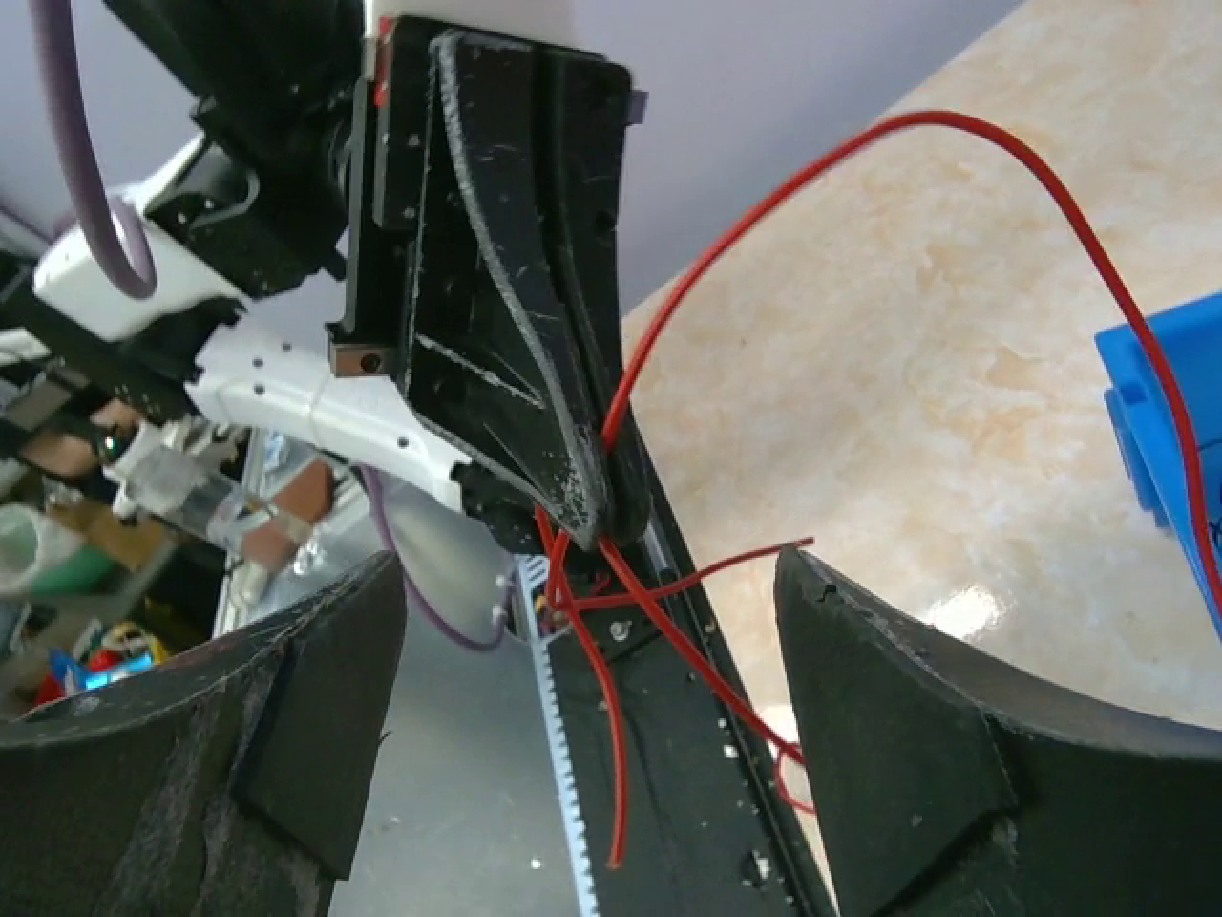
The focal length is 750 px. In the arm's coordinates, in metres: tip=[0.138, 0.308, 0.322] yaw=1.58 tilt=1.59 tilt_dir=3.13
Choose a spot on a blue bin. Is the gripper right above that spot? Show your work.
Blue bin: at (1186, 329)
Going straight down, the gripper lands at: (980, 876)
Gap right in the image ≈ 0.163 m
Gap up in the image ≈ 0.160 m
Image right, in the arm's axes = (cos(yaw), sin(yaw)) = (cos(1.58), sin(1.58)) = (-0.009, 1.000)
Image up, in the arm's axes = (-sin(yaw), cos(yaw)) = (-1.000, -0.009)
Move = gap right * image right + gap up * image up = 0.163 * (-0.009, 1.000) + 0.160 * (-1.000, -0.009) = (-0.161, 0.162) m
Target = tip + move = (0.138, 0.308) + (-0.161, 0.162) = (-0.023, 0.470) m
Distance to move = sqrt((-0.161)^2 + 0.162^2) = 0.228 m
Lined up (within 0.02 m)? 0.228 >= 0.02, so no
